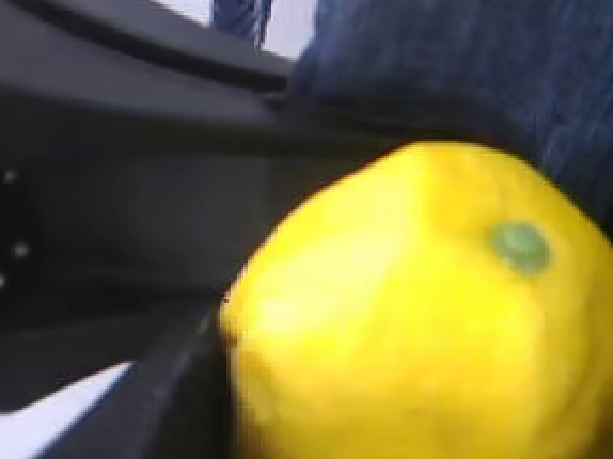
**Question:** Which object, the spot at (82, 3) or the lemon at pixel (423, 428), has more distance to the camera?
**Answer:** spot at (82, 3)

